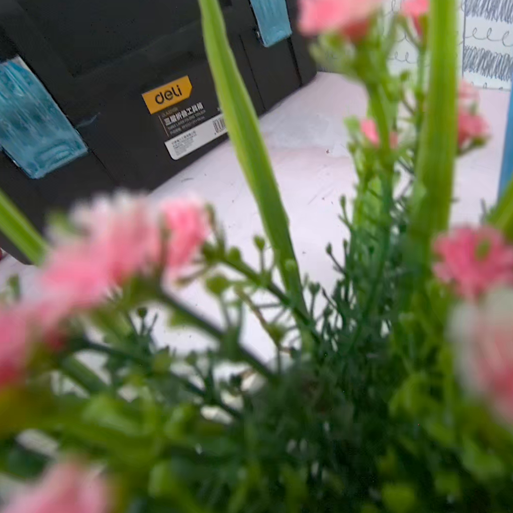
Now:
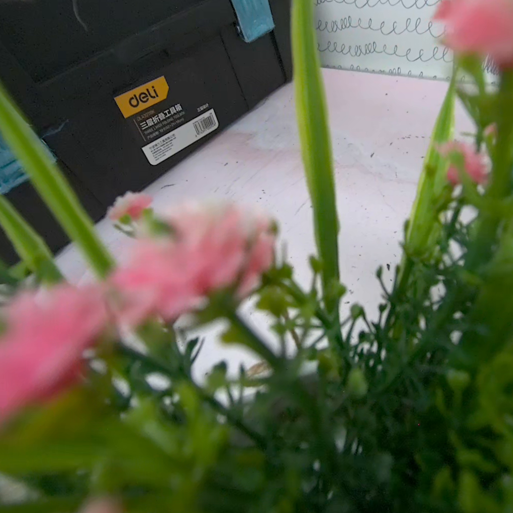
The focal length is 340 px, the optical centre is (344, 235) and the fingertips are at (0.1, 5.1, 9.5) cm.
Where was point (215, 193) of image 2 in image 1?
[231, 187]
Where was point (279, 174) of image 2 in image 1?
[293, 170]
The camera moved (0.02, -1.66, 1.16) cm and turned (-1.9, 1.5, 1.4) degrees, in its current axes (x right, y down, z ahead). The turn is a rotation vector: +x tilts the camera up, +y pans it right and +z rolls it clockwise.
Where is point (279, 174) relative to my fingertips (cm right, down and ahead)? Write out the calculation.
Same point in image 1: (293, 170)
Lens distortion: small
Without the rotation = (293, 170) rotated by (1.9, -1.5, -1.4) degrees = (282, 159)
Shift in y = 159 - 174 = -15 px
Pixels from centre = 159 - 235 = -76 px
Depth = (focal length * move down - pixels from centre * move ahead) / shift = (340 * (-1.66) - (-76) * 1.16) / (-15) = (-564.4 - (-88.16)) / (-15) = -476.24 / (-15) = 31.7 cm
Right of the camera ≈ -6.1 cm
Down from the camera ≈ -5.3 cm
Offset = (right, down, depth) - fingertips = (-6.1, -5.3, 31.7) - (0.1, 5.1, 9.5) = (-6.2, -10.4, 22.2) cm
Between the fingers? no
